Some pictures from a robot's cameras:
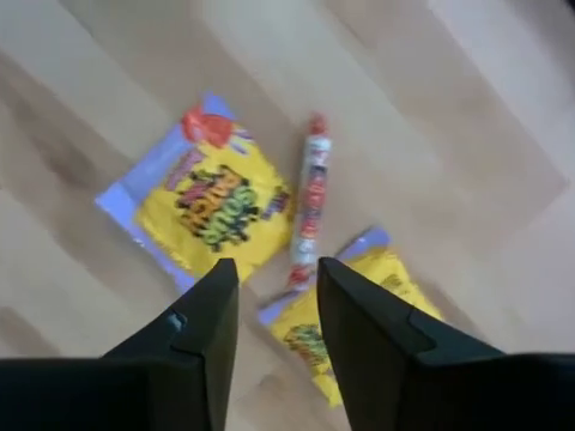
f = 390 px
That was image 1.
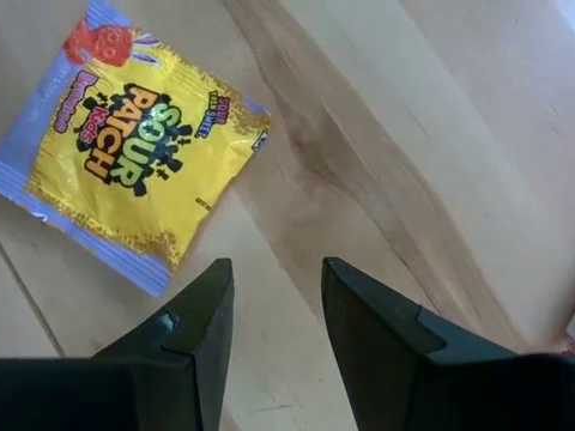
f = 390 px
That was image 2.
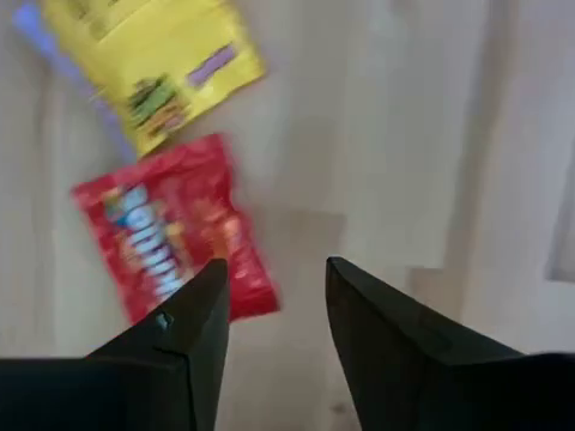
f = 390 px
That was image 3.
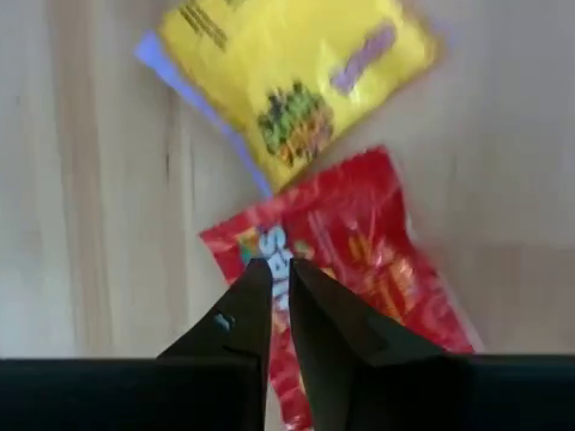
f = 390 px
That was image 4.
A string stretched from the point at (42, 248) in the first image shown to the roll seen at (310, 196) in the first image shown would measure 142 mm.
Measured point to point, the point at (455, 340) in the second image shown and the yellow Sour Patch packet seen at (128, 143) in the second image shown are 113 mm apart.
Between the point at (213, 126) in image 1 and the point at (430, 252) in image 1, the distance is 133 mm.
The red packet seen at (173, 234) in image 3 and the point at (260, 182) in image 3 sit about 44 mm from each other.
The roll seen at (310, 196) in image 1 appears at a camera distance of 194 mm.
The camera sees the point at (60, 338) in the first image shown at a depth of 200 mm.
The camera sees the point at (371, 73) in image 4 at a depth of 118 mm.
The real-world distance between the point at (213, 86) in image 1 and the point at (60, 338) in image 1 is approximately 157 mm.
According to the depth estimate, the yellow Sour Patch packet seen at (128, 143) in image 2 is 130 mm from the camera.
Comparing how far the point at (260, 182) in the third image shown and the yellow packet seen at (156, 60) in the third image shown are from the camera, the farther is the point at (260, 182) in the third image shown.
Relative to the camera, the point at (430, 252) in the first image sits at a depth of 219 mm.
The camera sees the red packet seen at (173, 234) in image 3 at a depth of 164 mm.
